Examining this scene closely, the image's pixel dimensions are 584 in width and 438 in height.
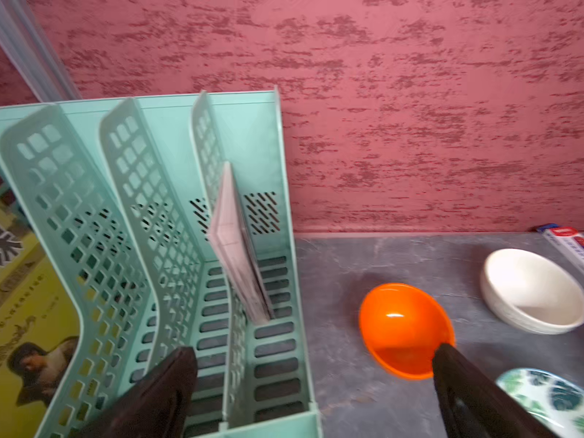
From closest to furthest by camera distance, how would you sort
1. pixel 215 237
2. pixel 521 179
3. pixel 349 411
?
pixel 215 237 → pixel 349 411 → pixel 521 179

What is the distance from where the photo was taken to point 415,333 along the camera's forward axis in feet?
1.071

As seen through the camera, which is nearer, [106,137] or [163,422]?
[163,422]

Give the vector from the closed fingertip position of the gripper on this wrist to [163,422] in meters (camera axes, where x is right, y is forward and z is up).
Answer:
(-0.050, -0.012, -0.012)

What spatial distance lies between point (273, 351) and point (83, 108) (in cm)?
35.7

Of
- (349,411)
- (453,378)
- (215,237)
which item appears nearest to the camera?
(453,378)

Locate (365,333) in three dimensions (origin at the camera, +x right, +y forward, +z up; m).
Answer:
(0.096, 0.310, -0.137)

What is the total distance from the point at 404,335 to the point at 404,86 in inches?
12.75

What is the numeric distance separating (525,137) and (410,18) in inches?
10.13

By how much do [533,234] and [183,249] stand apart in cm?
62.8

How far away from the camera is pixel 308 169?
16.89 inches

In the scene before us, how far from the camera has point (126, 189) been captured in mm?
282

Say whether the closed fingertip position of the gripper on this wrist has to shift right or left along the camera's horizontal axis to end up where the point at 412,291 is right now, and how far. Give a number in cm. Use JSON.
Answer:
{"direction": "right", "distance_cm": 16.0}

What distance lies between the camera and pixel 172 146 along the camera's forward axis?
0.328 meters

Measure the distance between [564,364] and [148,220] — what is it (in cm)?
55.2

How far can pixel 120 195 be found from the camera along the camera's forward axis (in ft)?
0.843

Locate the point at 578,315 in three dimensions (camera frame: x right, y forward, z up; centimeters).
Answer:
(35.9, 27.7, -11.4)

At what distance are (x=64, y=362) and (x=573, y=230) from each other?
792mm

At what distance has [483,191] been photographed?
42.3cm

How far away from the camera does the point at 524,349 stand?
0.311m

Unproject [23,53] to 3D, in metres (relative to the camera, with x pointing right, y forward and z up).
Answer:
(-0.323, 0.324, 0.187)

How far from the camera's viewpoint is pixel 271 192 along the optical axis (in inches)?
14.91

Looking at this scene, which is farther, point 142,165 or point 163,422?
point 142,165

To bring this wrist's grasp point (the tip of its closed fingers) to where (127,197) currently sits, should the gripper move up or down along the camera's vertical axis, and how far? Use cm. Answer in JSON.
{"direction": "up", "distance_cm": 7.1}

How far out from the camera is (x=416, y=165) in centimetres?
40.3

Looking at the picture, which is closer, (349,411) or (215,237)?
(215,237)

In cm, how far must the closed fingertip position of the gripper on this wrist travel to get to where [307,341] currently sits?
28.1
